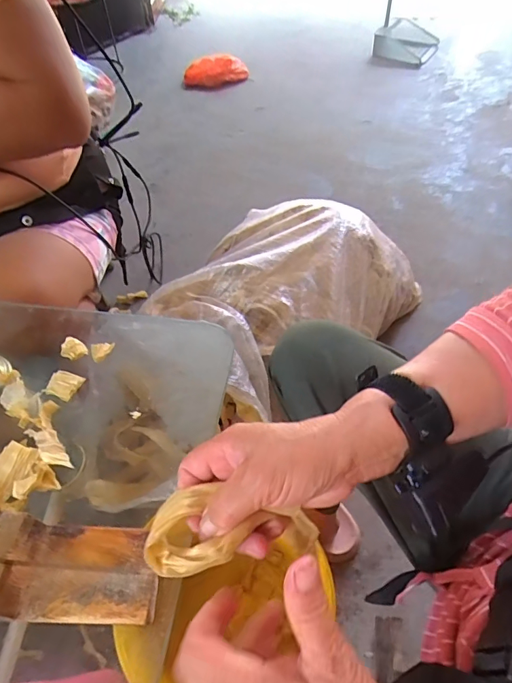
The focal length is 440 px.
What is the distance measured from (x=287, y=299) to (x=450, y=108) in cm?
135.3

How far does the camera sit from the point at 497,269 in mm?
1159

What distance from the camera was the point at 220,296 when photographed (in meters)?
0.887

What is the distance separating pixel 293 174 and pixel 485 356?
121.3 centimetres

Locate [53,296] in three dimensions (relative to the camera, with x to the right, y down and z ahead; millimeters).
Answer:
(-286, -64, 621)

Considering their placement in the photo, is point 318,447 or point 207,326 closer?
point 318,447

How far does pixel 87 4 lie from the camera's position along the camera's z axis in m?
1.611

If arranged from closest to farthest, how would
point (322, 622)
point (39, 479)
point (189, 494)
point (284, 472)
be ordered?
point (322, 622) → point (284, 472) → point (189, 494) → point (39, 479)

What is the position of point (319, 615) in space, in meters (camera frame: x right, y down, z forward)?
(0.031, 0.134, 0.217)

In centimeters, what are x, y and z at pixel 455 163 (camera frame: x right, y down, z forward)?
(66.1, -59.0, 145.0)

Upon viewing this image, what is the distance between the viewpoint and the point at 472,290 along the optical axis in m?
1.131

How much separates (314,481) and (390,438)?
57mm

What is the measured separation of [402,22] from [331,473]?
2318mm

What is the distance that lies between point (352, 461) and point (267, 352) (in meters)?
0.557

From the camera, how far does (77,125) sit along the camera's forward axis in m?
0.579

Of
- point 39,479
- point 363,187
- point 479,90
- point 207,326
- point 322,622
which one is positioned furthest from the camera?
point 479,90

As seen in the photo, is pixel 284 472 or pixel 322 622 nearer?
pixel 322 622

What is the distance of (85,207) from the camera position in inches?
29.06

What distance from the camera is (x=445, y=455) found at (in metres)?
0.289

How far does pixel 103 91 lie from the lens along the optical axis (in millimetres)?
1346

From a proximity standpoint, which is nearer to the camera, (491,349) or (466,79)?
(491,349)

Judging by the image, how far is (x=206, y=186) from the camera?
1.370 metres

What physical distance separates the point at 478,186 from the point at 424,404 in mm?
1332
